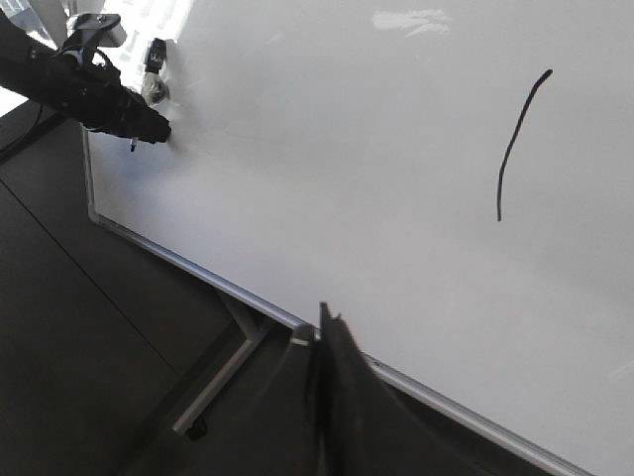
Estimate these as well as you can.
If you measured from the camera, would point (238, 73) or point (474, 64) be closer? Point (474, 64).
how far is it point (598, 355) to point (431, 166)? 18.2 centimetres.
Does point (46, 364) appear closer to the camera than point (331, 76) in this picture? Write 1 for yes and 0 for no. 0
